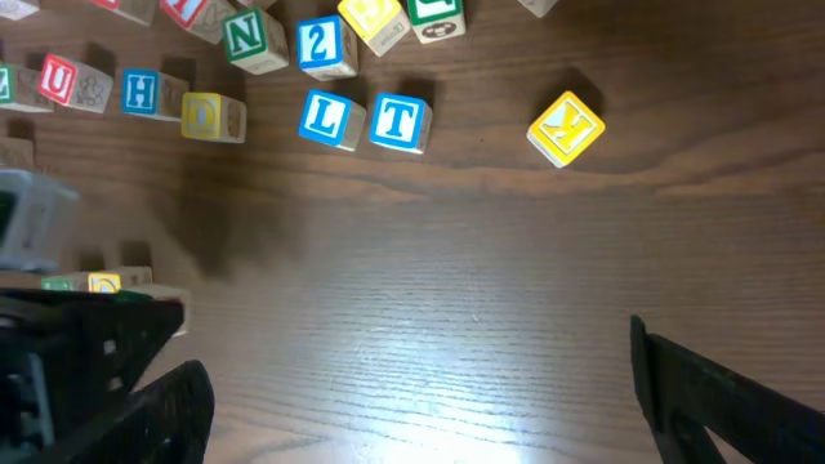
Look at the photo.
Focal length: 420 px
sideways and up-down end effector shift to the yellow block at 569,126: right 3.4 inches / up 1.1 inches
end effector to the yellow block at 569,126 axial: 6.3 inches
